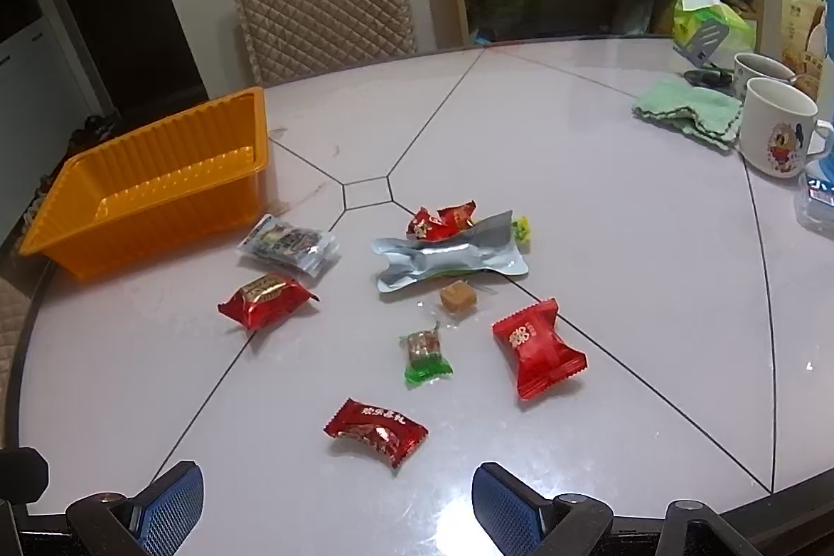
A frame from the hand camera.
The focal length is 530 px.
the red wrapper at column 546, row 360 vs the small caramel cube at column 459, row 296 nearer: the red wrapper
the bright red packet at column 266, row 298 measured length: 6.0cm
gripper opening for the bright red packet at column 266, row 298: 3.4cm
